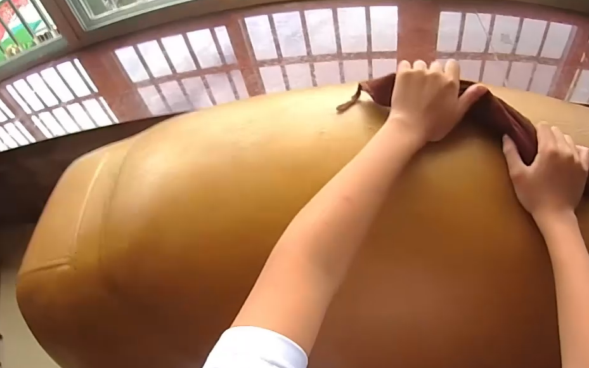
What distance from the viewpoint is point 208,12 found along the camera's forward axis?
1.360 meters

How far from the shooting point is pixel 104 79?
171.6cm

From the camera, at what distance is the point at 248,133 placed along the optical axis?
1.496ft

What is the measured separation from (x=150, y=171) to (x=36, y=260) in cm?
28.3

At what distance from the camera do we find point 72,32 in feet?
4.748

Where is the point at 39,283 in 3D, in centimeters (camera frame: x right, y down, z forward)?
(-42.0, 14.6, 52.6)

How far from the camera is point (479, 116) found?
400 millimetres

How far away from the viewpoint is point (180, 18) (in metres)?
1.410

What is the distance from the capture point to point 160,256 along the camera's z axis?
16.91 inches

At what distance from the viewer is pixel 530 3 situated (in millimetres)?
1130

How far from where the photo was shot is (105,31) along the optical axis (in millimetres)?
1456

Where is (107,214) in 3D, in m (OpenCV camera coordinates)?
(-0.257, 0.035, 0.491)

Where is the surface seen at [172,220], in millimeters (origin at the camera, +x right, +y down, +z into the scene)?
(-141, 39, 436)
